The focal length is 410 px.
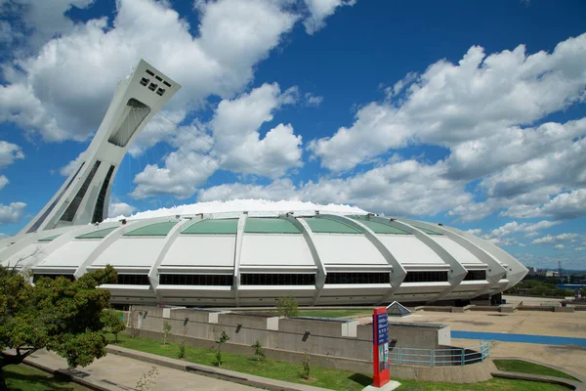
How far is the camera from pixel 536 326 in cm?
2938

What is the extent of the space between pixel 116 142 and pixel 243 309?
32.4 meters

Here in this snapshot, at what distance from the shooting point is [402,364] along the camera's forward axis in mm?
17625

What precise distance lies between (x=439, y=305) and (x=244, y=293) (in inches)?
811

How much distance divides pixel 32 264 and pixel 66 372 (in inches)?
949

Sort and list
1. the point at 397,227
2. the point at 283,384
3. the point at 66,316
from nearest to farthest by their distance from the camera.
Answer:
the point at 66,316, the point at 283,384, the point at 397,227

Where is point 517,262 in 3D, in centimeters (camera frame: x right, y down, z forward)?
(2488, 743, 4547)

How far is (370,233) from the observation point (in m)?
39.7

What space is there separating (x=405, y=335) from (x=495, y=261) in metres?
26.8

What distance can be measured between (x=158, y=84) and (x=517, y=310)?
48632mm

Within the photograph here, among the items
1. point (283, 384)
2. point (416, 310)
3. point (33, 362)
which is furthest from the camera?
point (416, 310)

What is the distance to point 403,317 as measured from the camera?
107ft

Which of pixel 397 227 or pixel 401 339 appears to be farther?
pixel 397 227

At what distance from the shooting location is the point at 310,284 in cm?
3484

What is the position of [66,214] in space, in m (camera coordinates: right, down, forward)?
(-27.62, 2.33, 50.03)

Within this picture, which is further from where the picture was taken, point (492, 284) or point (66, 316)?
point (492, 284)

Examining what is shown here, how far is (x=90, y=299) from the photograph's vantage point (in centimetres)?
1310

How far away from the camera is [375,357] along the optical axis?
1512 centimetres

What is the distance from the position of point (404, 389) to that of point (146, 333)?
18.0 meters

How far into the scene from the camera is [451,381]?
50.4 ft

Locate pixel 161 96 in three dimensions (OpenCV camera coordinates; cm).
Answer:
(-1717, -1296, 5353)

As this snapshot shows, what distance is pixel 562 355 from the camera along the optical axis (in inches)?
794
